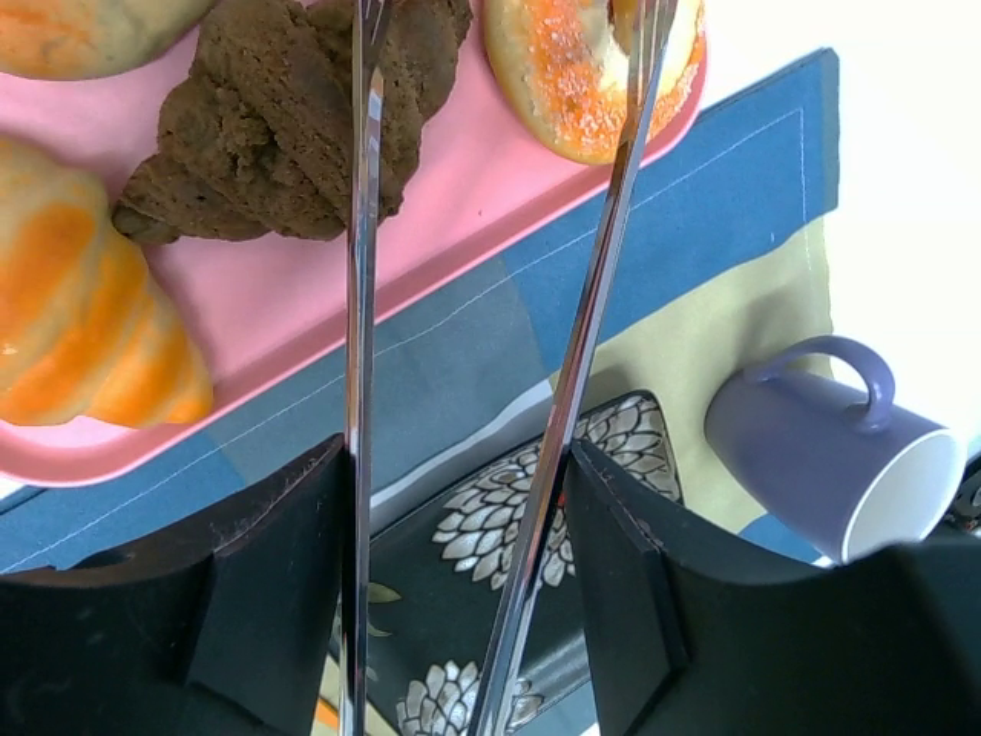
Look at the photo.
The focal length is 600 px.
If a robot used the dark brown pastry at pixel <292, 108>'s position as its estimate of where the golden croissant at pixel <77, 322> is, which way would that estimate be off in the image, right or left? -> Right
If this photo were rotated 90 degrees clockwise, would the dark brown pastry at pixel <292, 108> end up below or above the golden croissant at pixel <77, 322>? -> Below
